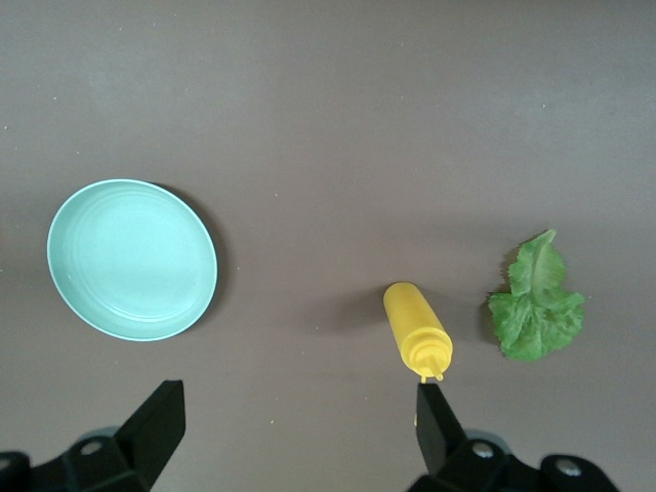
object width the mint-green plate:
19.9 cm
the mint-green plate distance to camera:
48.0 cm
